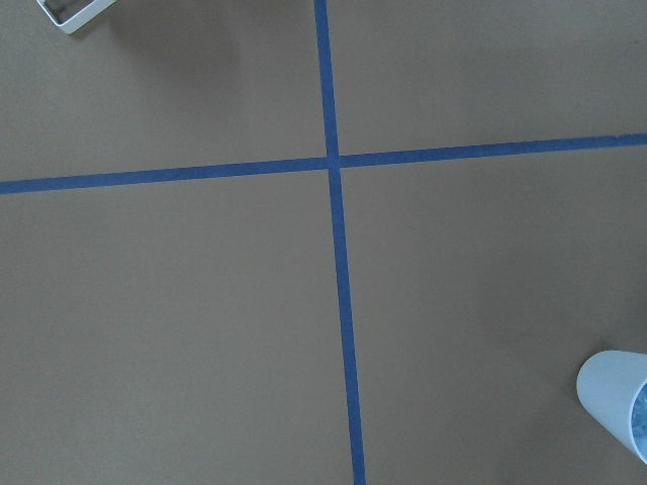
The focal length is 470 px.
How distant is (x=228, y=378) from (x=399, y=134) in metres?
0.243

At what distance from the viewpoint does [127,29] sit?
379mm

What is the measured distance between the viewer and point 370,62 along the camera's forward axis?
38.2 cm

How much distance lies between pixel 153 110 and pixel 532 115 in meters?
0.309

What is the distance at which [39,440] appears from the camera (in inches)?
15.08

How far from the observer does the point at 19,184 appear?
38.0 cm

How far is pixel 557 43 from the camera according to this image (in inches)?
15.13

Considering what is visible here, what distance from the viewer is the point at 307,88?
38.2 centimetres

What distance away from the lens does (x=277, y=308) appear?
384mm

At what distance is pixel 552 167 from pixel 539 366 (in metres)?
0.164

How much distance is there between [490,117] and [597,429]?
0.273 m

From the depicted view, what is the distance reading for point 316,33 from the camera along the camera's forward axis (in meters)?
0.381

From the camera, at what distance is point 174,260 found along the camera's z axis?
383 mm

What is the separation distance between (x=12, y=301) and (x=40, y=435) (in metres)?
0.113

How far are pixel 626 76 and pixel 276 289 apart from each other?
1.106 feet

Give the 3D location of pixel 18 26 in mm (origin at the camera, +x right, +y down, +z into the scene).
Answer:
(-247, -177, 378)

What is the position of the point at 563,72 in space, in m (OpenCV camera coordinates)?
(0.196, -0.142, 0.385)

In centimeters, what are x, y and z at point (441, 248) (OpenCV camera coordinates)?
(9.6, 0.2, 38.5)
